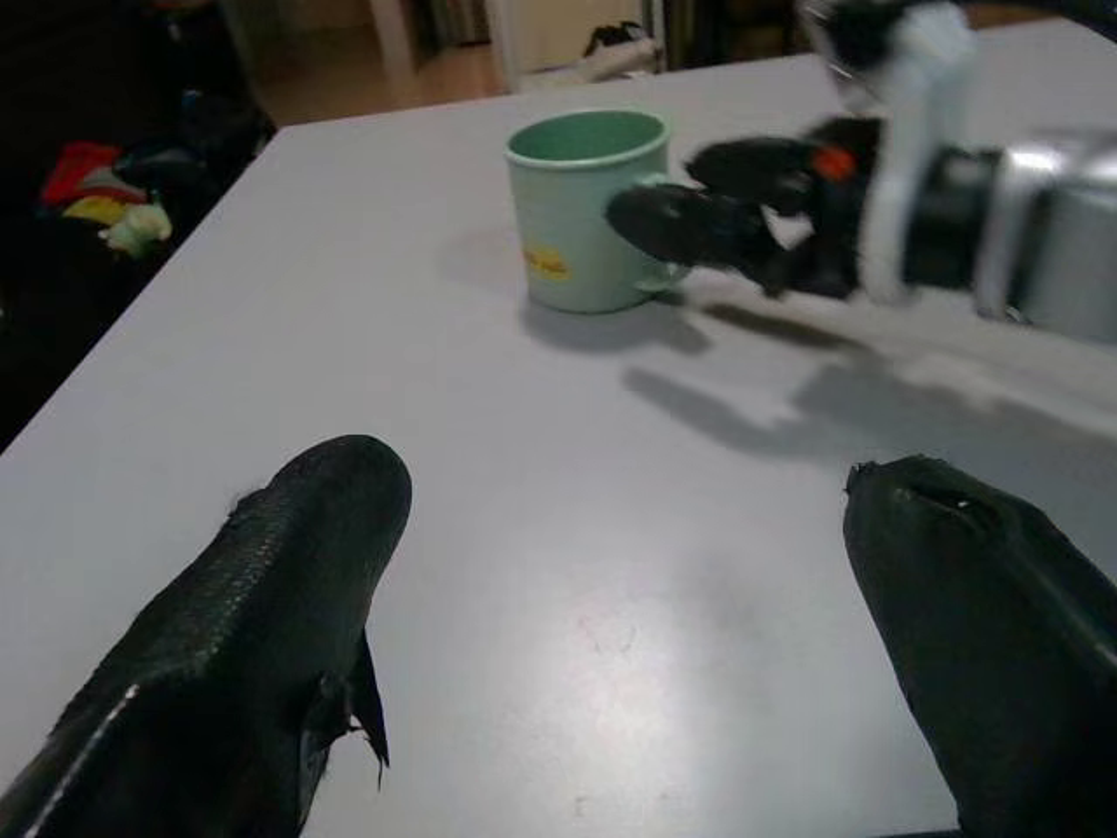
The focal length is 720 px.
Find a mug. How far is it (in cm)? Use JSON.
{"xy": [583, 210], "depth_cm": 32.6}
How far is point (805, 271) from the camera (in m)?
0.26
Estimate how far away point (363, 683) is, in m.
0.09
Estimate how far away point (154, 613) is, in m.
0.06
